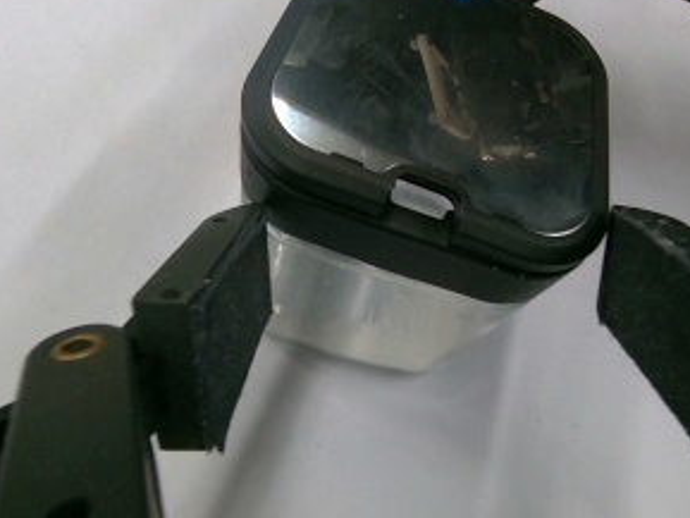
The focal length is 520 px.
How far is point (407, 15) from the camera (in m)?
0.100
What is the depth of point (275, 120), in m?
0.084
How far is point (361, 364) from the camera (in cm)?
16.4
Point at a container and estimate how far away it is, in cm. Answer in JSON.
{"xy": [423, 118], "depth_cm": 9.3}
